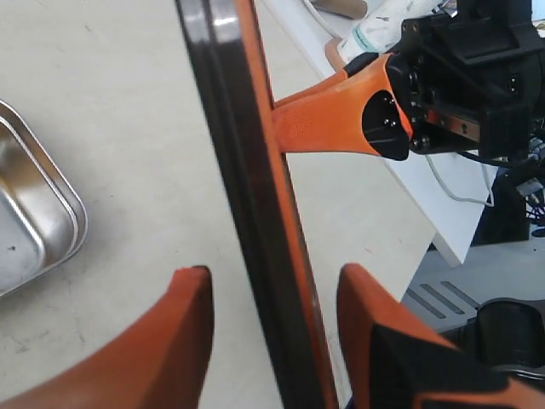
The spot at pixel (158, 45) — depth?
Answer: About 585 mm
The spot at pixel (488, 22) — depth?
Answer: About 233 mm
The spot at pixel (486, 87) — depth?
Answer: About 217 mm
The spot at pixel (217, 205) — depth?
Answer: About 490 mm
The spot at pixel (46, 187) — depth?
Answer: About 327 mm
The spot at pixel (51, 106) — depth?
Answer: About 422 mm
